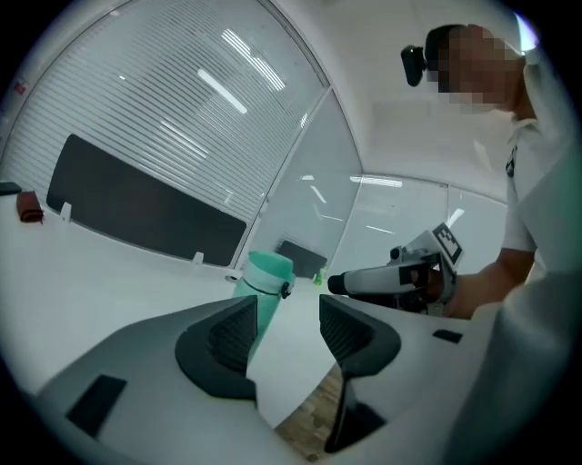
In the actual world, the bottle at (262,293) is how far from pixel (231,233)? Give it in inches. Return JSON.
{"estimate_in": 20.5}

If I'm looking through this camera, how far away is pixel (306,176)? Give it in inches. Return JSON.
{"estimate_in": 36.6}

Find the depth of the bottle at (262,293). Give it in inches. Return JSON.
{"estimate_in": 5.7}

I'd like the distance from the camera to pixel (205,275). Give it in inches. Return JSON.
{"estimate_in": 18.3}

